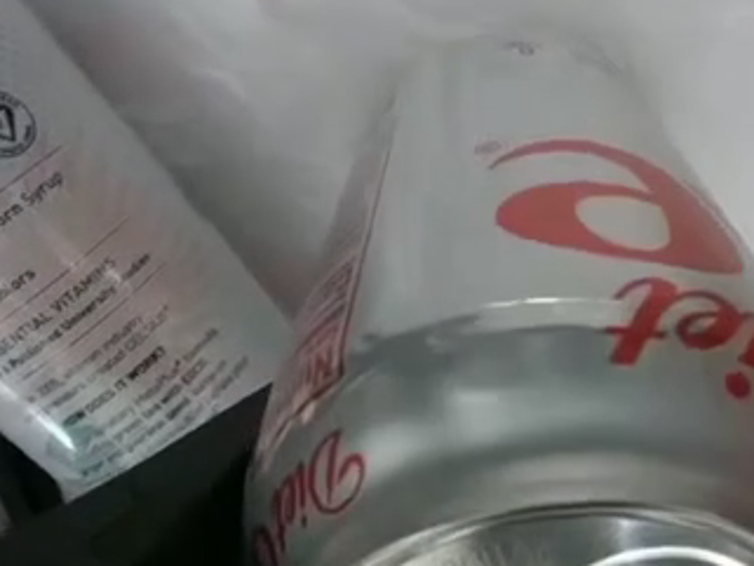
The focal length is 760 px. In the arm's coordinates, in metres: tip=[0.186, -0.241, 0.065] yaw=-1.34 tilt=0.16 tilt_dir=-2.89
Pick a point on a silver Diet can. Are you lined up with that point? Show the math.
Silver Diet can: at (569, 480)
Going straight down, the gripper lands at: (488, 209)
Gap right in the picture: about 0.000 m
Gap up in the picture: about 0.028 m (as if seen from straight overhead; perspective puts the point's pixel below the landing spot)
Picture right, in the arm's axes = (cos(yaw), sin(yaw)) = (cos(-1.34), sin(-1.34)) = (0.229, -0.973)
Picture up, in the arm's axes = (-sin(yaw), cos(yaw)) = (0.973, 0.229)
Move = gap right * picture right + gap up * picture up = 0.000 * (0.229, -0.973) + 0.028 * (0.973, 0.229) = (0.027, 0.006) m
Goal = tip + move = (0.186, -0.241) + (0.027, 0.006) = (0.213, -0.235) m
Length of the move = sqrt(0.027^2 + 0.006^2) = 0.028 m
Lined up (within 0.02 m)? 0.028 >= 0.02, so no
